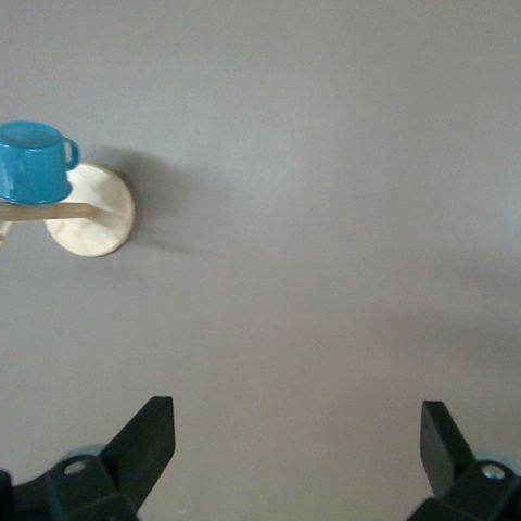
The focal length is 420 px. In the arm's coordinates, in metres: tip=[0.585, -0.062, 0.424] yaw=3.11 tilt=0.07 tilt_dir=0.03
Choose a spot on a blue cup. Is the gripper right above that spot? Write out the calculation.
Blue cup: at (30, 163)
Spot straight below the gripper: (337, 281)
Error right in the image: about -0.317 m
Error up in the image: about 0.149 m
Image right, in the arm's axes = (cos(yaw), sin(yaw)) = (cos(3.11), sin(3.11)) = (-1.000, 0.032)
Image up, in the arm's axes = (-sin(yaw), cos(yaw)) = (-0.032, -1.000)
Move = error right * image right + error up * image up = -0.317 * (-1.000, 0.032) + 0.149 * (-0.032, -1.000) = (0.312, -0.159) m
New position = tip + move = (0.585, -0.062) + (0.312, -0.159) = (0.897, -0.221) m
Distance to move = sqrt(0.312^2 + (-0.159)^2) = 0.350 m
Lined up (within 0.02 m)? 0.350 >= 0.02, so no
